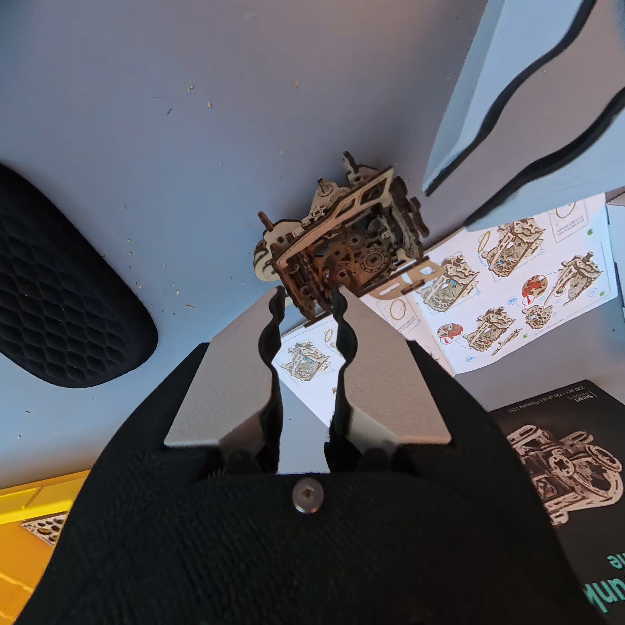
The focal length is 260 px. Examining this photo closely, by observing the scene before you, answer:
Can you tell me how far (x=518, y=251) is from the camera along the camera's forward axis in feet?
0.685

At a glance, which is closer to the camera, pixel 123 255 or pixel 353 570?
pixel 353 570

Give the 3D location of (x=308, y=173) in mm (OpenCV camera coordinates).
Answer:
(-3, -97, 184)

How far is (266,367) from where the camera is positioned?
0.084 meters

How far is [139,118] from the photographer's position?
0.167 m

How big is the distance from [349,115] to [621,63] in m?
0.169

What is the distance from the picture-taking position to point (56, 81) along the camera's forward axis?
6.19 inches

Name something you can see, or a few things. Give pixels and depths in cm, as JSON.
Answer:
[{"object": "yellow tray", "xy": [20, 560], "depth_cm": 35.6}, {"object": "open instruction sheet", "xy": [507, 287], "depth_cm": 22.2}]

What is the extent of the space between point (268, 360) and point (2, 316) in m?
0.251

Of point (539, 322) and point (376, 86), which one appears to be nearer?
point (376, 86)

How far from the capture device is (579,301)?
0.234m

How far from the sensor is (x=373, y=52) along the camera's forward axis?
15.6cm

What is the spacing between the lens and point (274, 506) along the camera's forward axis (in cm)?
4.9

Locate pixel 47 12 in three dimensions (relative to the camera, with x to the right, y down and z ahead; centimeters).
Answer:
(-14.5, -16.4, 14.4)

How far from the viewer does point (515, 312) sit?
233 mm

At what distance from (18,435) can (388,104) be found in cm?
48.3

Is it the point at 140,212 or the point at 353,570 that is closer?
the point at 353,570

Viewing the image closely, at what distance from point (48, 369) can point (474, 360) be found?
39.4cm
